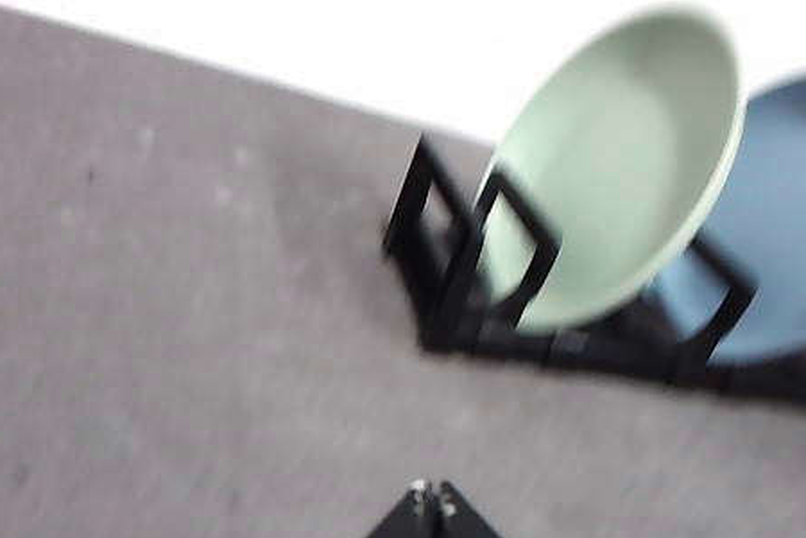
1. How far to the side of the end effector does the rack @ (x=636, y=354) lie? I need it in millimetres.
126 millimeters to the right
2. how far do the fingers have to go forward to get to the rack @ (x=636, y=354)
I need it in millimetres.
approximately 353 millimeters
